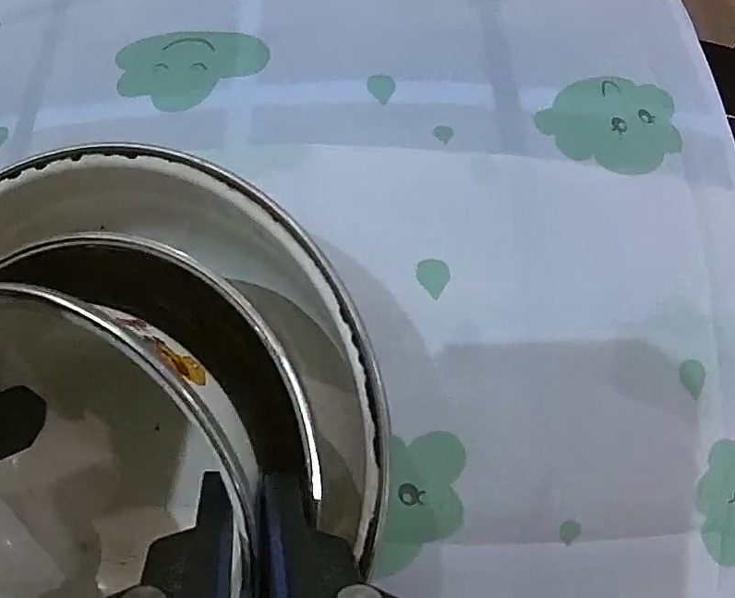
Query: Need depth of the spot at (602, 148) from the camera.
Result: 199mm
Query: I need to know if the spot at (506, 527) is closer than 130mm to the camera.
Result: No
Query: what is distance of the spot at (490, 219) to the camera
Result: 192mm
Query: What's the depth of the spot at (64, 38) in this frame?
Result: 228mm
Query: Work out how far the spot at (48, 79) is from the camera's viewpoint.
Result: 220mm
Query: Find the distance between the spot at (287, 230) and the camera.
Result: 123mm
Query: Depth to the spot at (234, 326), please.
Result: 127mm
